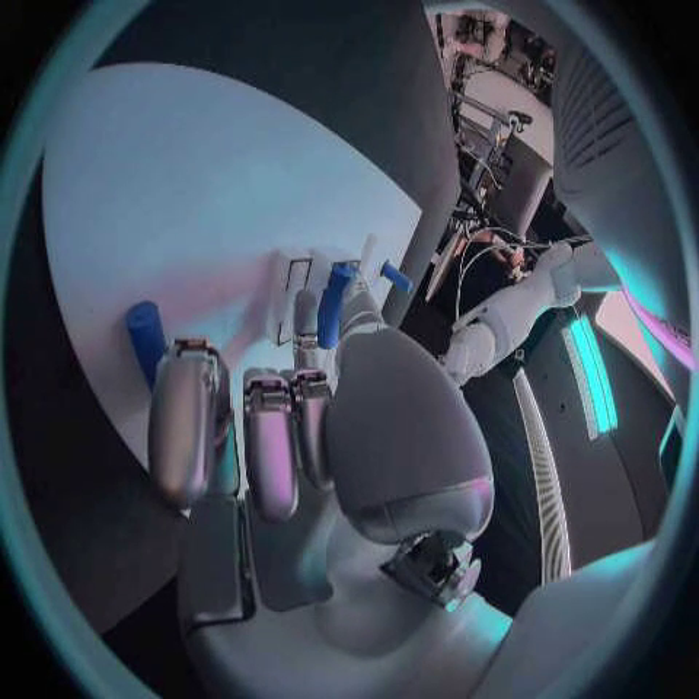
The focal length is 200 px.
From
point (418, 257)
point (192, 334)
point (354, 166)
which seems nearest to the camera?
point (192, 334)

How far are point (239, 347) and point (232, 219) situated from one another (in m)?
0.070

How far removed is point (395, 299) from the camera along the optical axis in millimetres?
436

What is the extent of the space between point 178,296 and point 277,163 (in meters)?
0.071

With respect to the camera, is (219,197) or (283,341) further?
(283,341)

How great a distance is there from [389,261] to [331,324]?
15.9 centimetres

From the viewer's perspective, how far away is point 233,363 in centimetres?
12.6

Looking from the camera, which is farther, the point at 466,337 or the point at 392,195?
the point at 466,337

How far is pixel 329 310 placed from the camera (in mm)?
151

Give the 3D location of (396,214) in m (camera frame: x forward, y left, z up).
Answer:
(0.216, -0.065, 0.133)

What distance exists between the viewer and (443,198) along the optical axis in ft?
1.187

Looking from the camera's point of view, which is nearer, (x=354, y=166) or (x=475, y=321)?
(x=354, y=166)

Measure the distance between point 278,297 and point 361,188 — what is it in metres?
0.099

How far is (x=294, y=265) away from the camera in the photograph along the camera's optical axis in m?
0.112

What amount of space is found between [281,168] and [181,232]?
56 mm

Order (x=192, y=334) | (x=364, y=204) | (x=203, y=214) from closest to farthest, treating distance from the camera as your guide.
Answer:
(x=203, y=214) → (x=192, y=334) → (x=364, y=204)

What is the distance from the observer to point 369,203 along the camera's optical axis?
160 millimetres

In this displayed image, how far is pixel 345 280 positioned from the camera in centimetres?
13.6

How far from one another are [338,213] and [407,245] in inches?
8.16

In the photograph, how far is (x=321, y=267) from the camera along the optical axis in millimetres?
130

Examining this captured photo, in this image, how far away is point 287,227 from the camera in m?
0.107

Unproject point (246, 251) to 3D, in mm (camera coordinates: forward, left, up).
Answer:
(93, 52, 42)

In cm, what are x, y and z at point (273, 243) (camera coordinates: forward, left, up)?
(10.6, 4.2, 5.0)
